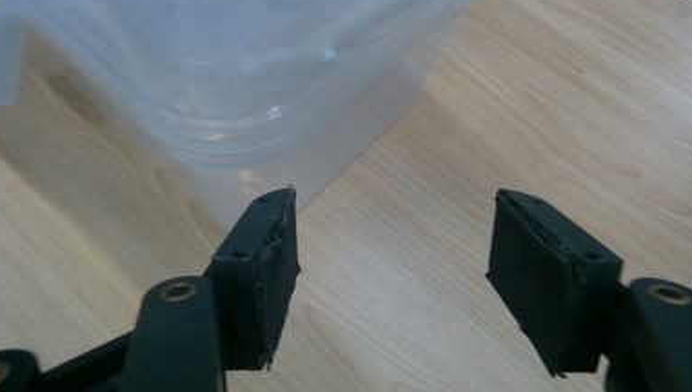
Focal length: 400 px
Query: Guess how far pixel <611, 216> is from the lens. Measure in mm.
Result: 256 millimeters.
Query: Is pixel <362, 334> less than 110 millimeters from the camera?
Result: No.
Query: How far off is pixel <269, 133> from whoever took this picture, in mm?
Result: 254 millimeters.
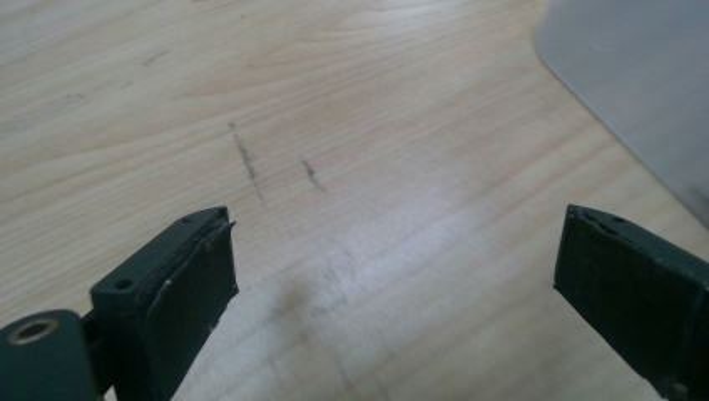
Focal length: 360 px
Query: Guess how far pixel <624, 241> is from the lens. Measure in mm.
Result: 73 millimeters.
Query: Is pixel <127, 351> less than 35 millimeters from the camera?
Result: No.
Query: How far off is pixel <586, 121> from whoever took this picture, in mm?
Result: 146 millimeters.
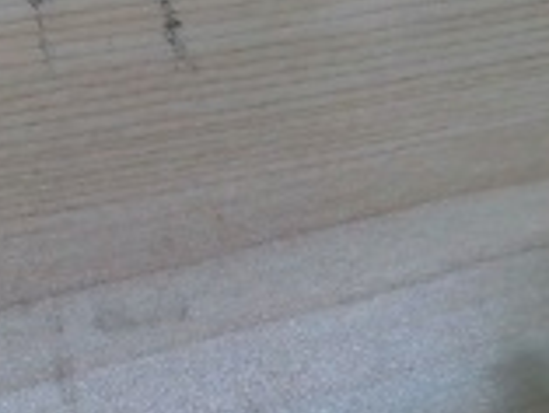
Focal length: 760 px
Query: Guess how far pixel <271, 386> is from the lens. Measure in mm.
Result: 101 millimeters.
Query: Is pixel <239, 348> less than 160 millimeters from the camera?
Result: Yes.
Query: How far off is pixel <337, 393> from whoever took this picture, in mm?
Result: 103 millimeters.
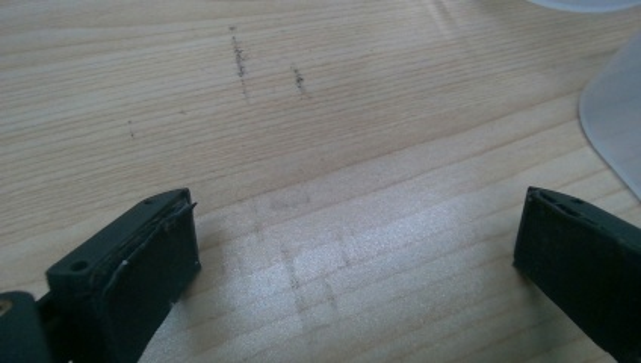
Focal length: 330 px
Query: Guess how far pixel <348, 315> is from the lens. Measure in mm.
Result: 92 millimeters.
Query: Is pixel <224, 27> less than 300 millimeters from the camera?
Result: Yes.
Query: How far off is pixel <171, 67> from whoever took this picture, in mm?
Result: 133 millimeters.
